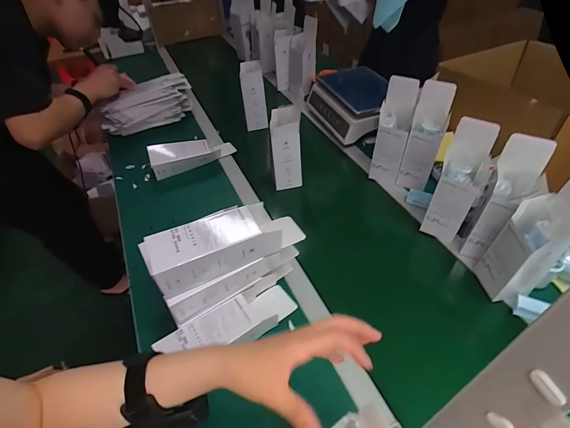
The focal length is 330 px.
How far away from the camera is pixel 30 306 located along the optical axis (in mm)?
1671

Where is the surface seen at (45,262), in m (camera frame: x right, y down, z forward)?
(-1.177, 0.241, 1.610)

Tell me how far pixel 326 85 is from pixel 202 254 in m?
0.806

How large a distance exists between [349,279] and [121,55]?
1515mm

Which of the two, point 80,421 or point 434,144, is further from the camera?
point 434,144

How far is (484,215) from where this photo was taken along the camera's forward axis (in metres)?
0.609

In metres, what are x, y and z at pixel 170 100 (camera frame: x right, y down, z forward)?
(-0.379, -0.375, 1.085)

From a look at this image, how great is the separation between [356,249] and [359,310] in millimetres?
210

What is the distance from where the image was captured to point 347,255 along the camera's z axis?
103.8 cm

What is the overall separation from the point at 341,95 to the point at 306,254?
1.749 ft

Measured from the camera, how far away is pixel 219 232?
0.485 metres

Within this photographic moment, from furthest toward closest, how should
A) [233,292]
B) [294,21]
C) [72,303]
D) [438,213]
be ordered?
[72,303] → [294,21] → [438,213] → [233,292]

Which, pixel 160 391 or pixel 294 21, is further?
pixel 294 21

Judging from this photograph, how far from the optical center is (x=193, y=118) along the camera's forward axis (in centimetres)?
113.8

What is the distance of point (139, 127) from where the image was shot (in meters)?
1.070

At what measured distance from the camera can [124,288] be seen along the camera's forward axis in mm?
1439

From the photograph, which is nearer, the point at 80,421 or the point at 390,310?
the point at 80,421

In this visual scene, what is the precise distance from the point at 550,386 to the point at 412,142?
651 millimetres

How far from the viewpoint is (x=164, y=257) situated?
45.9cm

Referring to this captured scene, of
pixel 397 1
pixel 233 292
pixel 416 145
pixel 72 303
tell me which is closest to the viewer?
pixel 397 1

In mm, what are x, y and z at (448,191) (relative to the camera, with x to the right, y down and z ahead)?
(321, -43, 641)

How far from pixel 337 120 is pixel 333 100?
0.530 ft

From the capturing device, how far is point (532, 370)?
0.179 m
